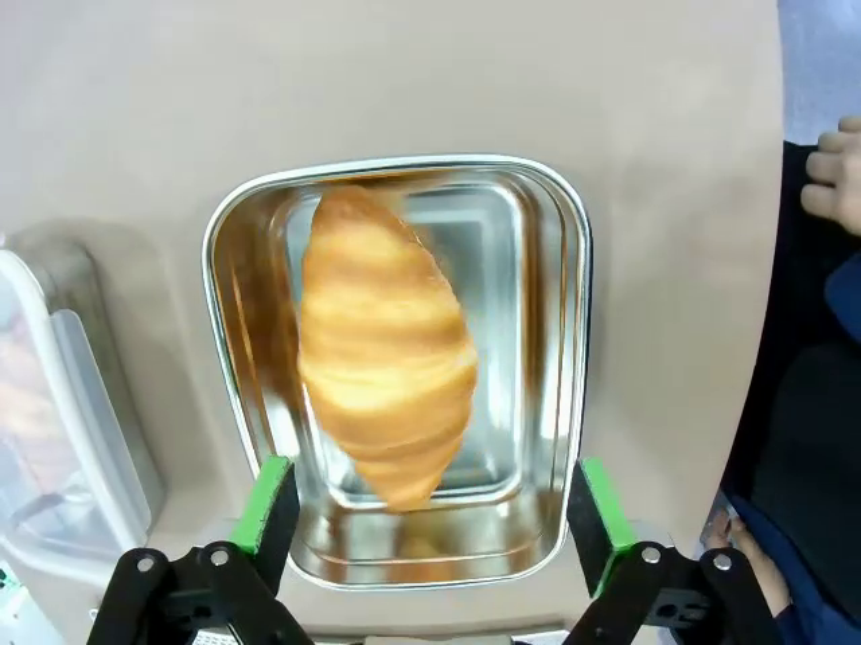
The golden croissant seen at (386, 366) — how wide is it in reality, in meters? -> 0.065 m
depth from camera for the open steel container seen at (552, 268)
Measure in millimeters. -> 178 mm
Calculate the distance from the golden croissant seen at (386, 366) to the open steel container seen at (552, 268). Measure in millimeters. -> 71 mm
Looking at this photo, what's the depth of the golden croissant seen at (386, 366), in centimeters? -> 16.8 cm
